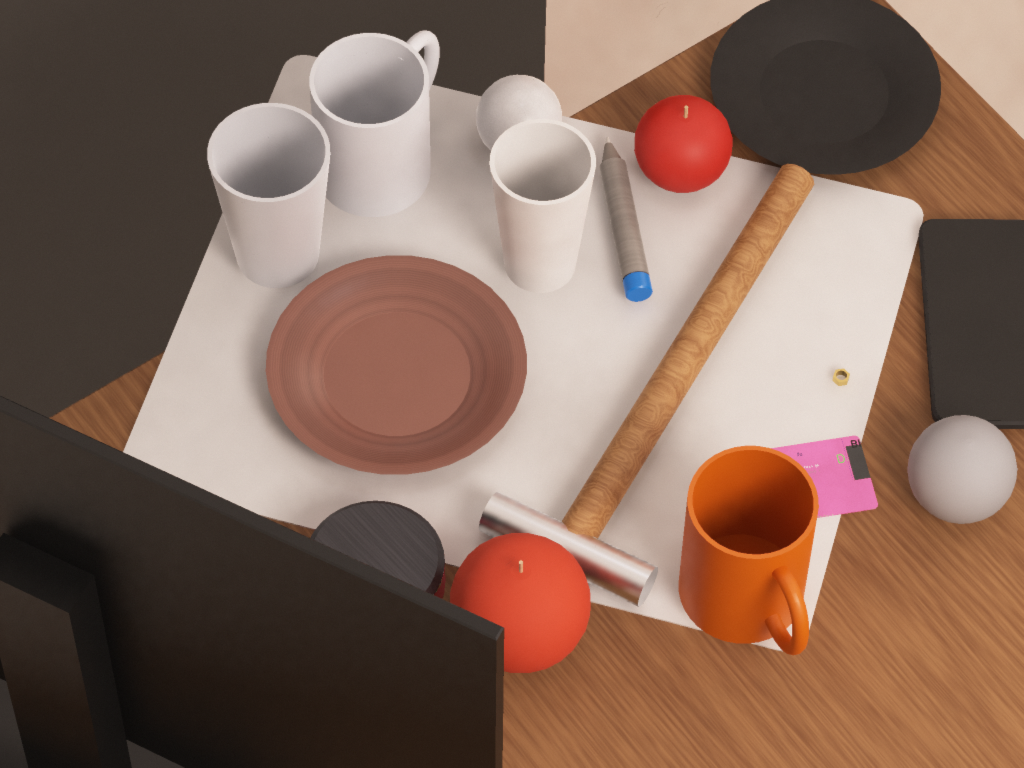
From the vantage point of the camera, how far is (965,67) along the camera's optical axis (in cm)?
323.8

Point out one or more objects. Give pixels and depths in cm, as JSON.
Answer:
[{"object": "mug", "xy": [749, 521], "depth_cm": 206.5}]

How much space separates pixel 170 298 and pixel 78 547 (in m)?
1.088

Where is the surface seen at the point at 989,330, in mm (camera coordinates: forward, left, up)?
(2156, -305, 34)

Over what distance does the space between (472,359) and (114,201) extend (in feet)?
1.960

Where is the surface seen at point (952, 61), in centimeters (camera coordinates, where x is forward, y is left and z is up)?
(324.2, -42.3, 31.0)

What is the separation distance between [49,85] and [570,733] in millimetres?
745

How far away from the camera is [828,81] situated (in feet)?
7.441

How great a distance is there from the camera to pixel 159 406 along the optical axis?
2.130 m

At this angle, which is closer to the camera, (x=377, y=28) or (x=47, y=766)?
(x=47, y=766)

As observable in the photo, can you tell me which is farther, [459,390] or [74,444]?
[459,390]

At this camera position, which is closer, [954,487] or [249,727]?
[249,727]

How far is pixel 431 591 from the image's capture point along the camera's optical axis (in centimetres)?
202.3

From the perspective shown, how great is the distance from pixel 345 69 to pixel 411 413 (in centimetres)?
23.6

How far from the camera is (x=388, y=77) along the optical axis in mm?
2200

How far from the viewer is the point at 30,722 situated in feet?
6.182

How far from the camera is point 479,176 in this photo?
2228 millimetres

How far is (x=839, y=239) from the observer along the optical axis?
7.229 ft
